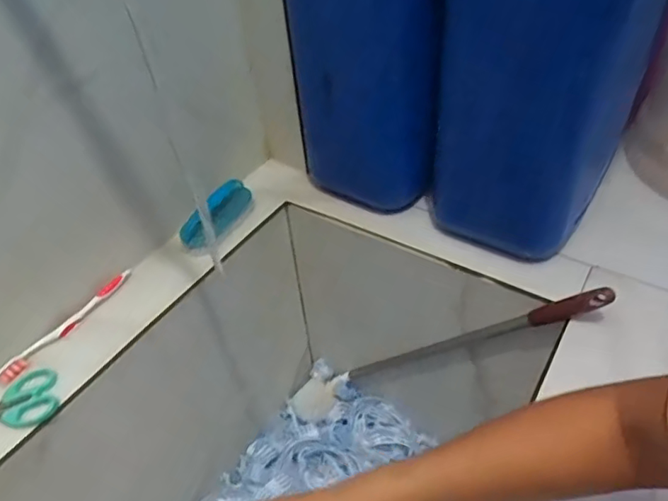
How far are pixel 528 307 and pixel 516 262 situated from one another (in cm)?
5.7

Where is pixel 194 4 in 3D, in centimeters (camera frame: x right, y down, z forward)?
(-17.1, -30.1, 67.1)

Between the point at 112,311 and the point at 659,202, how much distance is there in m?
0.71

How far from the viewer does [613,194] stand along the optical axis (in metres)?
0.72

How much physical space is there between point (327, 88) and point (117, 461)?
576 millimetres

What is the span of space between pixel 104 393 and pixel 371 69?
0.53 meters

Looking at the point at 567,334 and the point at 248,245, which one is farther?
the point at 248,245

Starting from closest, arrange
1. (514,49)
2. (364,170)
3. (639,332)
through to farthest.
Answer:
(639,332)
(364,170)
(514,49)

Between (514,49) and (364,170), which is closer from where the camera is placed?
(364,170)

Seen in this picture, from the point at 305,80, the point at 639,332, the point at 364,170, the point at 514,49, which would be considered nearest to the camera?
the point at 639,332

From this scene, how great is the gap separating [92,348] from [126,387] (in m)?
0.15

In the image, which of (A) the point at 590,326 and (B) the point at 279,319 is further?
(B) the point at 279,319

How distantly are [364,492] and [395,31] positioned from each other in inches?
18.10

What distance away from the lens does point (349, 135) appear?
0.72 meters

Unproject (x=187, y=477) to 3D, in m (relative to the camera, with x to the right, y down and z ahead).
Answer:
(-0.226, 0.352, 0.852)

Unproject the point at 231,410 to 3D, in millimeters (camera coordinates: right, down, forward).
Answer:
(-165, 258, 883)

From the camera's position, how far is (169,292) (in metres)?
0.67

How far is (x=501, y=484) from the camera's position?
371mm

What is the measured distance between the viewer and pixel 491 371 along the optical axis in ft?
2.44

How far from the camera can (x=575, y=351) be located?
61.1 centimetres

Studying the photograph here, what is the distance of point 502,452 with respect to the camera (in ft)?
1.22

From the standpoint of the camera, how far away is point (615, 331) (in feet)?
1.96

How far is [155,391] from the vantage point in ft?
2.54
